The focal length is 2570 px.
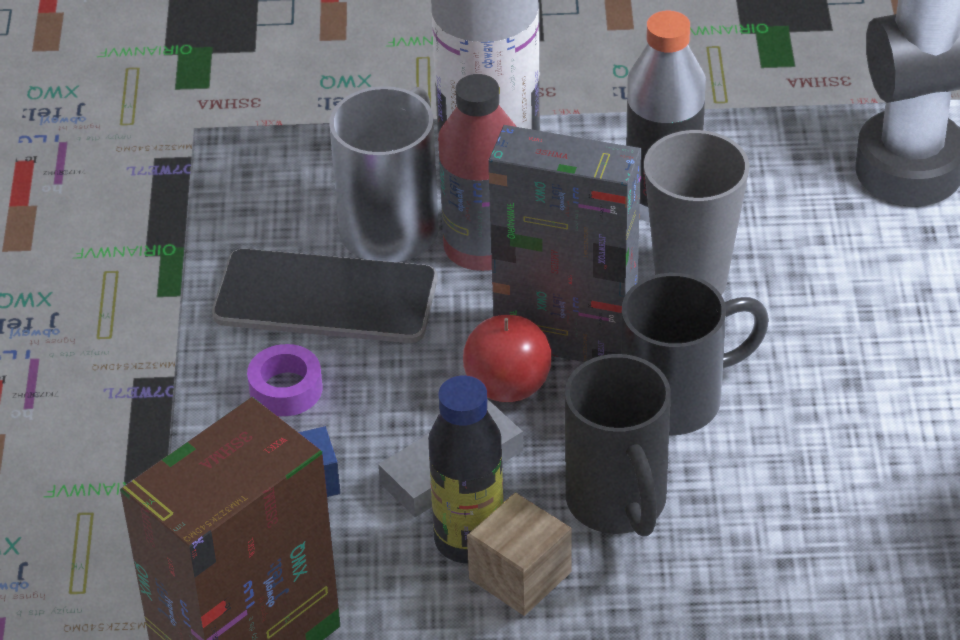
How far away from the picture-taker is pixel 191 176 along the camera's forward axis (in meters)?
1.933

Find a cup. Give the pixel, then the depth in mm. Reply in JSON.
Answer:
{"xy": [695, 203], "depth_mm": 1737}

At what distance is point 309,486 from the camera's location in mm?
1520

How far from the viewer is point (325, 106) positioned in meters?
3.398

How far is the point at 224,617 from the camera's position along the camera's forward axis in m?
1.526

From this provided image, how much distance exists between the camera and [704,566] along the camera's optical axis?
5.438 ft

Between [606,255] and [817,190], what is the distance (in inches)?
10.35

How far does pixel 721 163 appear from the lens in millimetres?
1791

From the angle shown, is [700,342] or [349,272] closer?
[700,342]

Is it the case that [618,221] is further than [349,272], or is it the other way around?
[349,272]

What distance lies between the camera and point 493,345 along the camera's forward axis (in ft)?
5.667

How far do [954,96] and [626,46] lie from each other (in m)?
0.442

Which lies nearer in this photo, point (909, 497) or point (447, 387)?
point (447, 387)

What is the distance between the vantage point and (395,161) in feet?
5.880

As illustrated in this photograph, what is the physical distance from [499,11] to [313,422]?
0.312 meters

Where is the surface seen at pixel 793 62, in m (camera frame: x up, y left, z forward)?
(0.344, -0.419, 3.436)

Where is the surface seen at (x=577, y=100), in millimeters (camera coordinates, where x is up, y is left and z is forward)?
(290, -129, 3393)

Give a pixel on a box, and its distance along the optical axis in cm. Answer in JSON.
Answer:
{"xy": [235, 535], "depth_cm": 148.9}

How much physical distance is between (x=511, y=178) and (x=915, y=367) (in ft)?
1.054
